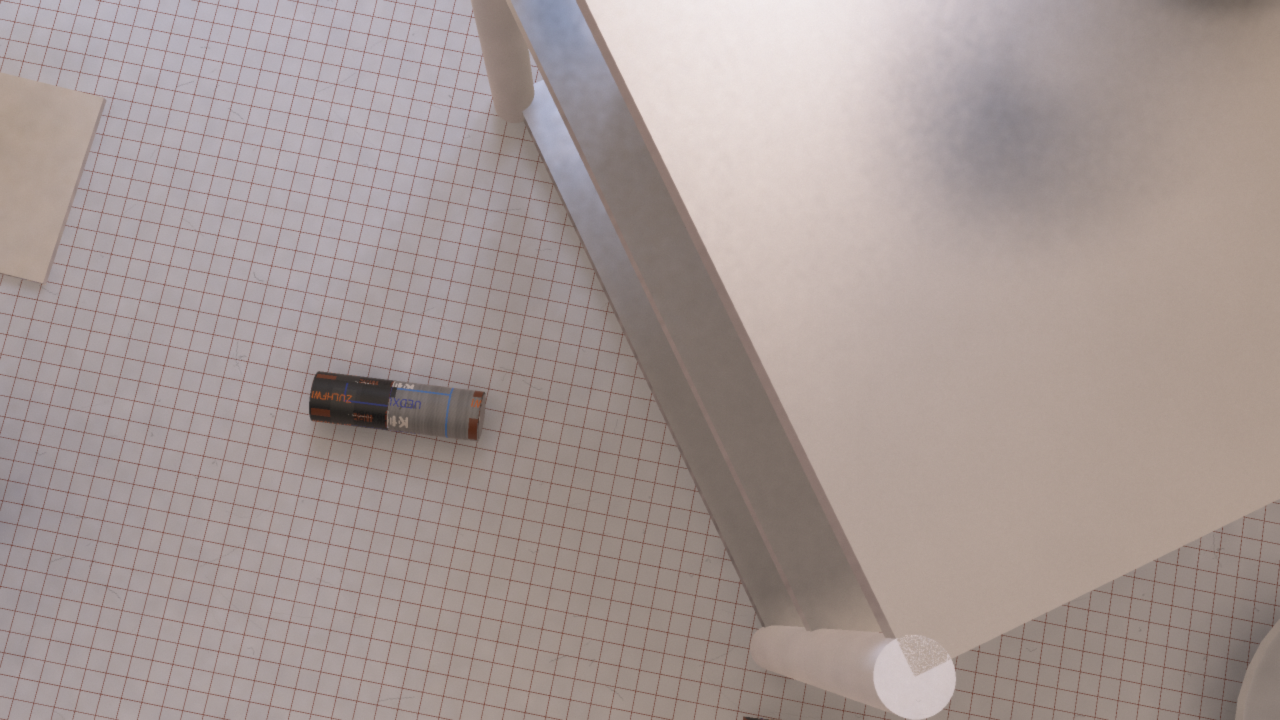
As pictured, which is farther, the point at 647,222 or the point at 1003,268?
the point at 647,222

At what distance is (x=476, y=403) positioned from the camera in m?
0.586

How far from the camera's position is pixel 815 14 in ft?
1.129

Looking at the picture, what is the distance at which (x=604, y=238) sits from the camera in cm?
60.7

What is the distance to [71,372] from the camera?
1.984 feet

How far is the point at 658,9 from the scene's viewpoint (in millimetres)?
343

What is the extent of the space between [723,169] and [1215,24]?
0.125 meters

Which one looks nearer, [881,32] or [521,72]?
[881,32]

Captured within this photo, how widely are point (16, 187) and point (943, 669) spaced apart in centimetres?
47.0

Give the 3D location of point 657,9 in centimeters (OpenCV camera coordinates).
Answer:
(0.4, -8.4, 34.3)

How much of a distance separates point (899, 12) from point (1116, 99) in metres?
0.056

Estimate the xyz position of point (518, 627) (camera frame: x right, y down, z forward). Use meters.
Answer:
(-0.050, 0.110, 0.590)

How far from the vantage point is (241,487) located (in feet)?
1.962

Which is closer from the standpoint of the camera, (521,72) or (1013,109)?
(1013,109)

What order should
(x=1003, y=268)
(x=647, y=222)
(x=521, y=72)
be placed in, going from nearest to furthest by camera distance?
(x=1003, y=268), (x=647, y=222), (x=521, y=72)

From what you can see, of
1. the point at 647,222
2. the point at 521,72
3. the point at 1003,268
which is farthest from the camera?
the point at 521,72

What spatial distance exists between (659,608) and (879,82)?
307 millimetres

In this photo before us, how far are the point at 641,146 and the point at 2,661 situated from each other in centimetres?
34.2

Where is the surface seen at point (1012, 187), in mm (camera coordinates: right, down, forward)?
(88, -41, 338)

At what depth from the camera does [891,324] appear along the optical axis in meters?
0.331

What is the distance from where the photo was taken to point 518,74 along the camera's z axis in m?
0.576

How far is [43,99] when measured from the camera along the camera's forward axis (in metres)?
0.622

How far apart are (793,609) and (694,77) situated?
11.74 inches
